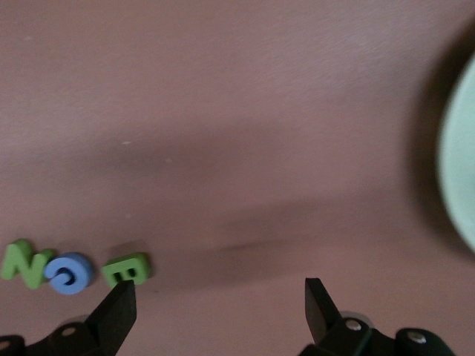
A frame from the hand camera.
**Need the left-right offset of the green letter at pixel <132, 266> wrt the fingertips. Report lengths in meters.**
0.067 meters to the left.

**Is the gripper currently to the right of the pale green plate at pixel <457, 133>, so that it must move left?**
No.

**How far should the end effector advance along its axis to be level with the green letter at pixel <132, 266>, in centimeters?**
4.5 centimeters.

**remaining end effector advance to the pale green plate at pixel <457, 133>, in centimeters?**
1.9 centimeters.

